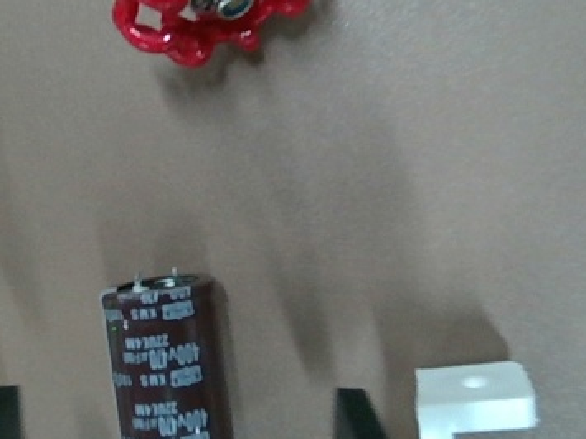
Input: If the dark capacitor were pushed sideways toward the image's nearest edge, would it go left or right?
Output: left
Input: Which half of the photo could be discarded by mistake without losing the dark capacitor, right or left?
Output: right
